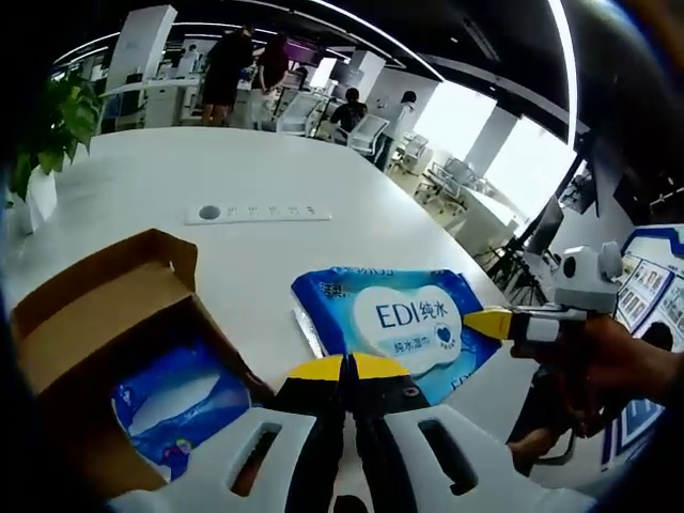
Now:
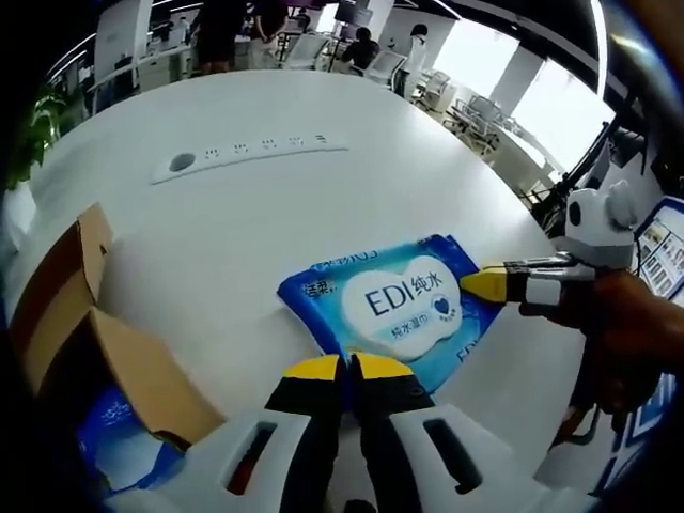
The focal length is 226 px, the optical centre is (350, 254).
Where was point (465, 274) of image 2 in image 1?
moved
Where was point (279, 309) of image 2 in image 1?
[285, 322]
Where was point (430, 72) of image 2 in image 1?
[410, 135]
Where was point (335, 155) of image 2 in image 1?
[321, 224]
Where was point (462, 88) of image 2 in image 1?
[439, 151]
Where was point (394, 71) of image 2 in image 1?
[377, 134]
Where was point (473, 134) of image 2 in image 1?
[447, 196]
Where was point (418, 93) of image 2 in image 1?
[397, 156]
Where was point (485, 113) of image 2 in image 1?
[459, 176]
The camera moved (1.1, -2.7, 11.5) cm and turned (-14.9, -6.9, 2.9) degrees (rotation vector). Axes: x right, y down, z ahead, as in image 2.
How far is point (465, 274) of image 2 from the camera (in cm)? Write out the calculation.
In image 1: it moved, so can't triangulate
Estimated depth ~ 19.4 cm
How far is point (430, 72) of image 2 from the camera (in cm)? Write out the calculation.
In image 1: (410, 135)
Lens distortion: too large to triangulate
Estimated depth ~ 319.5 cm
